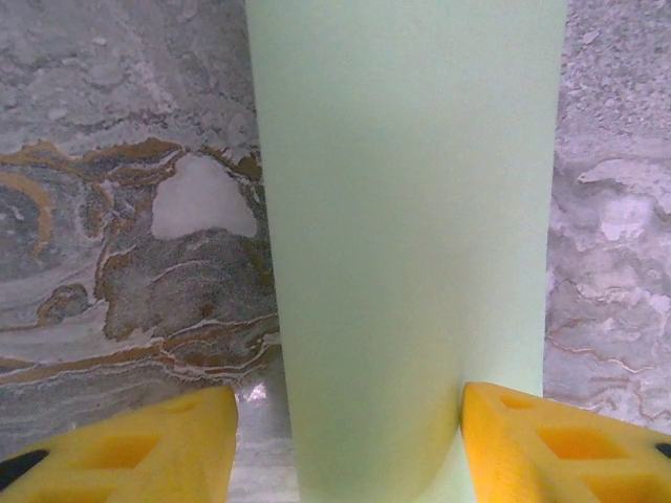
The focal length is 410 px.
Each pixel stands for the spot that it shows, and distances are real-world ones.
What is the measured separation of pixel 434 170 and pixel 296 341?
0.169ft

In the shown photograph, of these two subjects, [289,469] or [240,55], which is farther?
[289,469]

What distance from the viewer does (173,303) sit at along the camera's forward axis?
0.292ft

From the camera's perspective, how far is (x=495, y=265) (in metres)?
0.114

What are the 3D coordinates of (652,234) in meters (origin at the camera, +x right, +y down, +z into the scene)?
(0.109, -0.006, 0.142)

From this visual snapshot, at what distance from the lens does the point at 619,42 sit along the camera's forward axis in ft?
0.391

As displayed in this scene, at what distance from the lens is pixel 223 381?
0.318ft

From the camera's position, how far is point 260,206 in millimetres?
92

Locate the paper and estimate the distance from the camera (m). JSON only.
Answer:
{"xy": [409, 241], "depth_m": 0.096}

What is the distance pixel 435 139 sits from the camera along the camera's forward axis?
94mm

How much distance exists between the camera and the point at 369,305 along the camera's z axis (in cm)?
9.5

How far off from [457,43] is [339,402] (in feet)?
0.291

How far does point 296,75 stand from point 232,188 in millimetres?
27

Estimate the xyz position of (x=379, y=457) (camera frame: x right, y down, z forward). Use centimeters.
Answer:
(1.0, 5.2, 10.3)

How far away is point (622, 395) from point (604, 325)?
35 mm

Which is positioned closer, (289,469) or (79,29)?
(79,29)

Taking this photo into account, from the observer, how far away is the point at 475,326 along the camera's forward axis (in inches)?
4.40
